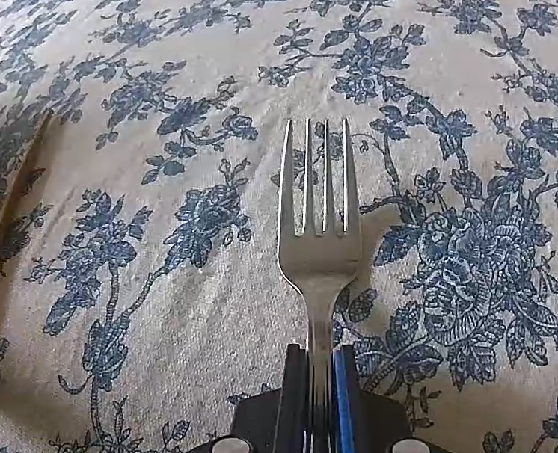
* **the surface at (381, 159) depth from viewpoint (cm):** 16.7
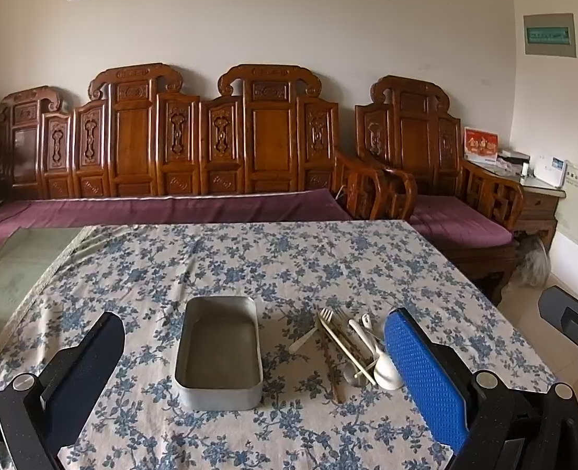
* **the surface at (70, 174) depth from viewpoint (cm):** 140.2
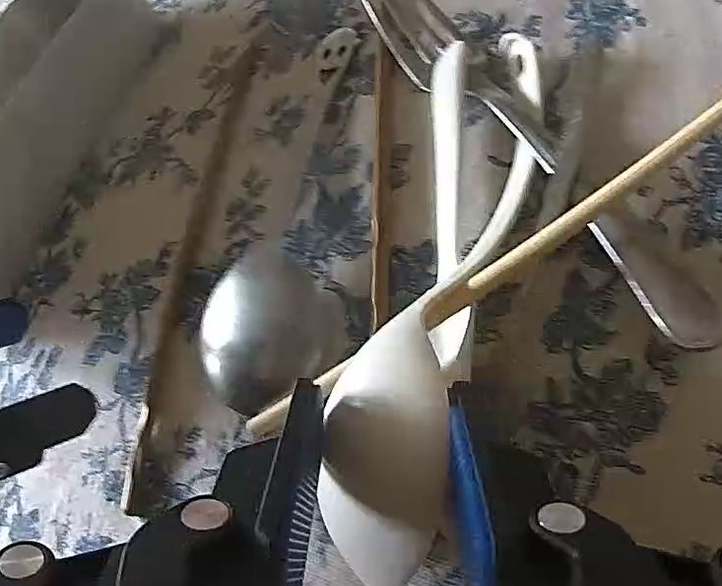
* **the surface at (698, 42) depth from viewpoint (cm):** 17.2
